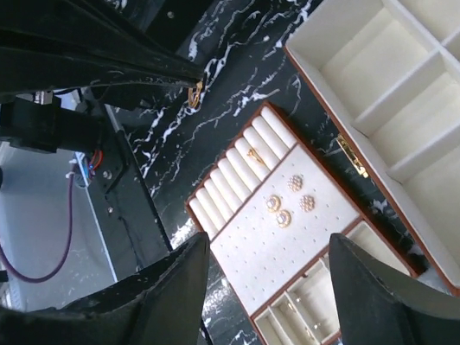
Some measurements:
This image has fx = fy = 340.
Q1. Looking at this frame, how far are the fingertips from the cream tray at 273,265?
A1. 17.4 cm

